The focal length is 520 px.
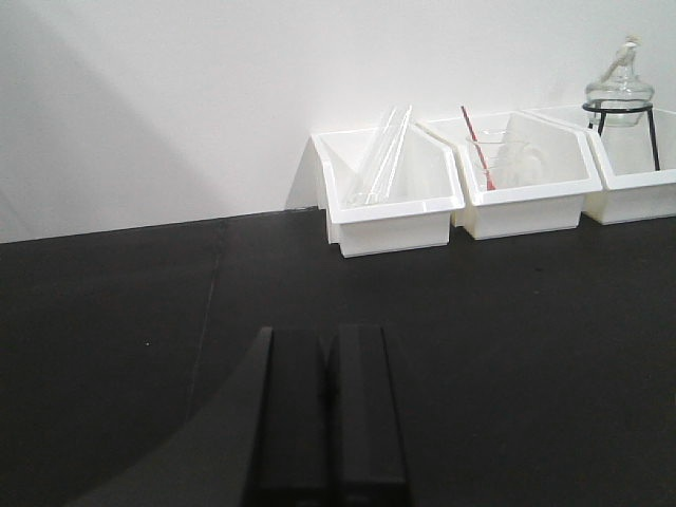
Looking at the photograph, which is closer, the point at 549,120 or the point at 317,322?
the point at 317,322

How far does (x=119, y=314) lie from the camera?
55.9 cm

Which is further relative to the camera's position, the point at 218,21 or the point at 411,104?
the point at 411,104

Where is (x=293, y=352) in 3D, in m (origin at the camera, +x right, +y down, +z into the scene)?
(-0.007, 0.025, 0.102)

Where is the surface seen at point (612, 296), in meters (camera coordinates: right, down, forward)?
(0.272, 0.067, 0.504)

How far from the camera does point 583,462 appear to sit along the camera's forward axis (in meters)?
0.333

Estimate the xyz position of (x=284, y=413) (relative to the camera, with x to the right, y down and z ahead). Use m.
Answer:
(-0.007, 0.029, 0.082)

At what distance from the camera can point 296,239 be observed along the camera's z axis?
707mm

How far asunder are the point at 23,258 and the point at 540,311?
2.184 ft

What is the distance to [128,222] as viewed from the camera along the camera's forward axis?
806 millimetres

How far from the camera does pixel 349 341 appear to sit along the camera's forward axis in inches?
4.15

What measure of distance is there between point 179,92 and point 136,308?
0.334 metres

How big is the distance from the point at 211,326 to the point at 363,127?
0.410m

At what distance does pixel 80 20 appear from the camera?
69.8 centimetres

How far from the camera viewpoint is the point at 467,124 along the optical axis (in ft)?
2.603

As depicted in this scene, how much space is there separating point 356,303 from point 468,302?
11.1cm

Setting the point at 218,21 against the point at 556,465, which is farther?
the point at 218,21

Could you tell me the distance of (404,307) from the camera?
518 mm

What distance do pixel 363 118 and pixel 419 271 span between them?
0.988ft

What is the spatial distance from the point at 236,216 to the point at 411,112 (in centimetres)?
31.5

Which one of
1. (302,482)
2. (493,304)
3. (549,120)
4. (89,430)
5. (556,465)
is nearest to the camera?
(302,482)

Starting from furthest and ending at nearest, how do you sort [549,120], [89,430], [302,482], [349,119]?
[349,119] → [549,120] → [89,430] → [302,482]

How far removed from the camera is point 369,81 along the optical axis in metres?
0.769
